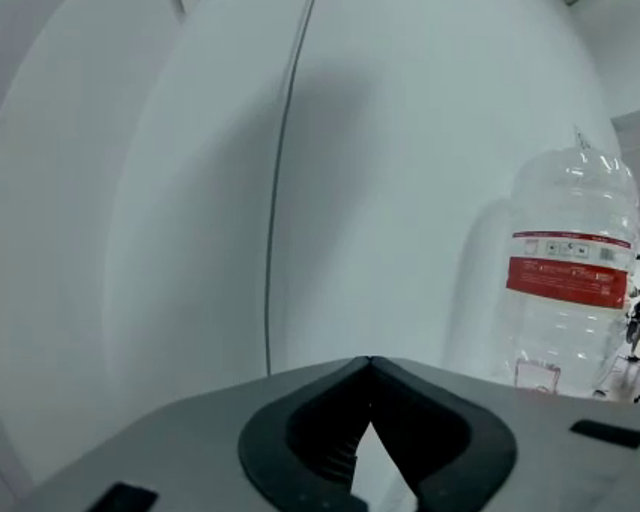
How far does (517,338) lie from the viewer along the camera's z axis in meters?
0.32

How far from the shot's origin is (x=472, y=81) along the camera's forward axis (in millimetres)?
370

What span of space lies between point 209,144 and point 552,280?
0.56m

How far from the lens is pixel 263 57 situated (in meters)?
0.32

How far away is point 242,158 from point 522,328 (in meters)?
0.56

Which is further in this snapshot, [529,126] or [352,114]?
[529,126]

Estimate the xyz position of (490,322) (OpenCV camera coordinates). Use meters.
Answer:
(0.373, 0.155, 0.405)

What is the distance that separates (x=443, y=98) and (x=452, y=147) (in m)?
0.12

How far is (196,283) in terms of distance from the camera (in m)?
0.33

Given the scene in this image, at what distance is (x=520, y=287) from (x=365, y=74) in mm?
473

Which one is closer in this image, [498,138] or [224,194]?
[224,194]

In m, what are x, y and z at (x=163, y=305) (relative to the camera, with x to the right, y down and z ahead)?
(-0.242, 0.075, 0.326)

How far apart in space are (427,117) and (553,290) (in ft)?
1.26

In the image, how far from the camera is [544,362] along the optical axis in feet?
0.90

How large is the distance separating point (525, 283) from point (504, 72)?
0.59 metres

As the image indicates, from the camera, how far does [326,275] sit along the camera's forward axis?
35.7 cm

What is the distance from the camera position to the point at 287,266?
34.8 cm

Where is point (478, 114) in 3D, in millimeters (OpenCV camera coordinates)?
(342, -324, 376)

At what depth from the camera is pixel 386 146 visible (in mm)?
356

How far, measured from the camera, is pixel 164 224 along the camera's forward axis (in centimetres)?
32.1

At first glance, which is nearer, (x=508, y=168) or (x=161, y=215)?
(x=161, y=215)
